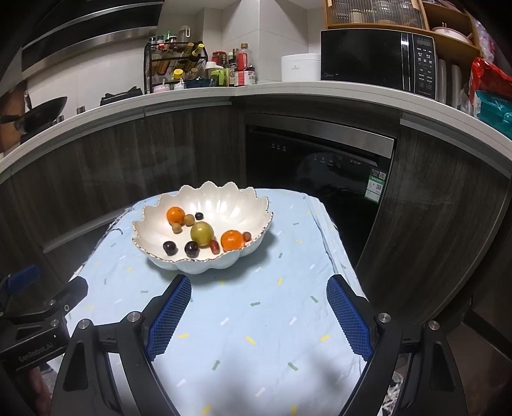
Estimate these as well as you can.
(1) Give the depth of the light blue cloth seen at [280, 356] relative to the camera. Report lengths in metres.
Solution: Around 0.21 m.
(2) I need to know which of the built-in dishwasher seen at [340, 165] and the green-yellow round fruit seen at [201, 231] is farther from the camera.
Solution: The built-in dishwasher is deeper.
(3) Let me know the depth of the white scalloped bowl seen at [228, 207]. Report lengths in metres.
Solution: About 0.47 m.
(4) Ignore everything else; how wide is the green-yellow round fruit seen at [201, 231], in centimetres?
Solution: That'd be about 5 cm.
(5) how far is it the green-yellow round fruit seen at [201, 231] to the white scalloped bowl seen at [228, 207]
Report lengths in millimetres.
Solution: 127 mm or so.
